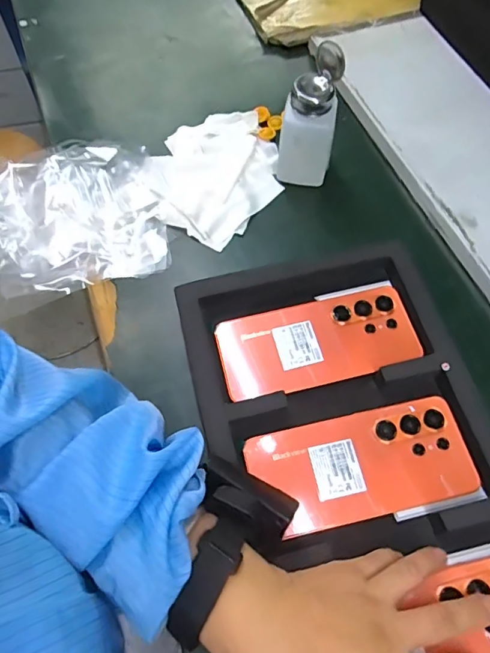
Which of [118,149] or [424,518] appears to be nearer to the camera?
[424,518]

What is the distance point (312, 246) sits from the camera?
45.6 centimetres

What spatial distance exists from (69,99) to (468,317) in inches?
21.56

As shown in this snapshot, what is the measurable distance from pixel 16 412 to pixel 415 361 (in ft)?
0.988

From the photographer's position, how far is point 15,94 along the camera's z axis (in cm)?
113.9

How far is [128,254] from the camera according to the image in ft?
1.598

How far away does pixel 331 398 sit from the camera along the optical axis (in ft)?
1.302

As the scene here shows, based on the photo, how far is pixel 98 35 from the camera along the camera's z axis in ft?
2.149

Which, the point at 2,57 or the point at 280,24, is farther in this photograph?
the point at 2,57

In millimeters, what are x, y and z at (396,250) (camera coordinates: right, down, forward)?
(143, -72, 450)

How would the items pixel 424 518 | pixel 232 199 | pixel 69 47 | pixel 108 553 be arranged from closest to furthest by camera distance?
pixel 108 553 < pixel 424 518 < pixel 232 199 < pixel 69 47

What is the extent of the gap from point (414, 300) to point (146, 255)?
266mm

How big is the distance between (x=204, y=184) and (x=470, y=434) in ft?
1.164

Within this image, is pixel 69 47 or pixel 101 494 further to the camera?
pixel 69 47

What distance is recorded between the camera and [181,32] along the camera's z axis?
674 mm

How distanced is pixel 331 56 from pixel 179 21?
378 mm

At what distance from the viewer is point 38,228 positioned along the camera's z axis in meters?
0.464

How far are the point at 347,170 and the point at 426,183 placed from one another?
0.279ft

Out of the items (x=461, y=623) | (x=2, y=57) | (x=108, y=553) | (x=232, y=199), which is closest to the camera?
(x=108, y=553)

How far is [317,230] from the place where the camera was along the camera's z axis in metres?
0.472

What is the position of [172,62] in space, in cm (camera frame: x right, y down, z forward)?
(-9.8, -35.7, 64.3)

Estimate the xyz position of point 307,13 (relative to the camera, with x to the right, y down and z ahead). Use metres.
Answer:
(0.087, -0.437, 0.665)

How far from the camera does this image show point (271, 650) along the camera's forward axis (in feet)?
0.853
